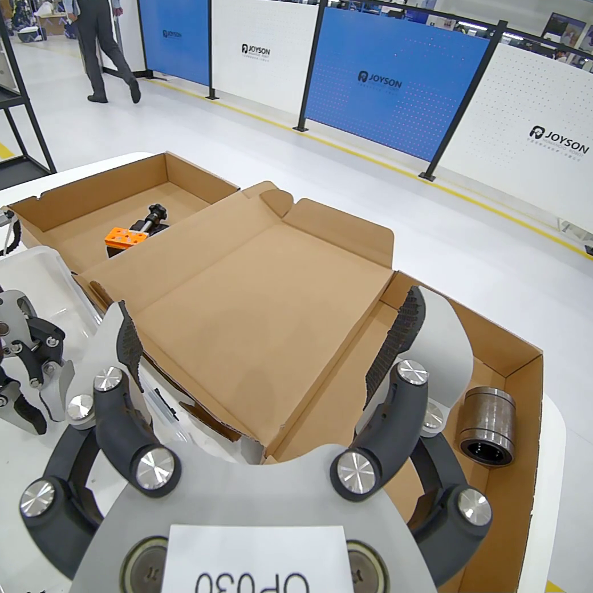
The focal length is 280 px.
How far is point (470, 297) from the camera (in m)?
1.457
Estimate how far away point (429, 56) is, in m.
1.928
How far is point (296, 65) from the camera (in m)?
2.558
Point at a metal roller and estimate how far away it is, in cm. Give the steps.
Position in the image: (485, 426)
Edges: (485, 466), (486, 386)
Apparent size = √((486 − 485)² + (466 − 386)²) = 80 px
Physical size ≈ 8.3 cm
Distance = focal length × physical size / apparent size = 280 × 8.3 / 80 = 29.1 cm
